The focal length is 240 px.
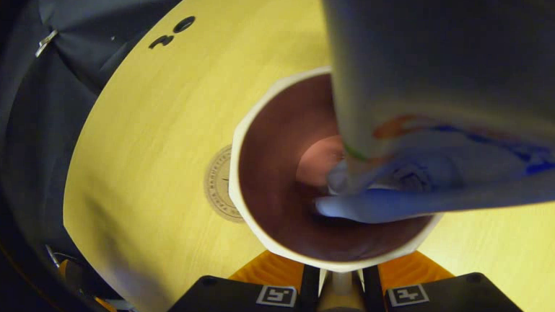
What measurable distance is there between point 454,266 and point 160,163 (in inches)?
13.94

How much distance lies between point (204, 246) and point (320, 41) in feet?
1.022

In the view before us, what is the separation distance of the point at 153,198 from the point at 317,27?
0.341m

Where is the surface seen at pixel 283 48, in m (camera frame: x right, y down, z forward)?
(0.002, -0.156, 0.272)

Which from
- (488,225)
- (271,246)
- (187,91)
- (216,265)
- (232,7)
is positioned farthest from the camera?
(232,7)

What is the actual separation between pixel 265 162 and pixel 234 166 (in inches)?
0.77

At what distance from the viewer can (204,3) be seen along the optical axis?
15.12 inches

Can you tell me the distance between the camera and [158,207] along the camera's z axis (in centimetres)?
26.6

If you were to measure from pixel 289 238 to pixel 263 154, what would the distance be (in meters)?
0.040

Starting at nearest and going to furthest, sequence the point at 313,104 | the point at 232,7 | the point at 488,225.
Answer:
1. the point at 313,104
2. the point at 488,225
3. the point at 232,7

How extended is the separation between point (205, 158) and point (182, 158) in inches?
1.41

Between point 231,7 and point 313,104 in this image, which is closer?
point 313,104

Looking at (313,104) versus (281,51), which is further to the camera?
(281,51)

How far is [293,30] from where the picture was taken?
0.278m

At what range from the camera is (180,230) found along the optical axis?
24.7 cm

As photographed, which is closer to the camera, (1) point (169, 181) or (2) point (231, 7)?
(1) point (169, 181)

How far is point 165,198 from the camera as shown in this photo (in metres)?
0.265

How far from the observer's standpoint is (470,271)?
0.448ft

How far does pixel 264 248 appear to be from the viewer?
8.34 inches

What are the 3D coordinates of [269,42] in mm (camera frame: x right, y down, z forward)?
(-18, -172, 283)

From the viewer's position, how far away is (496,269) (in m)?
0.123

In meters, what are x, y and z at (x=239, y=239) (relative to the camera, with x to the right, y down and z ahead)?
(-0.042, 0.096, 0.222)

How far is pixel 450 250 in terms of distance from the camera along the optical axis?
15.2cm
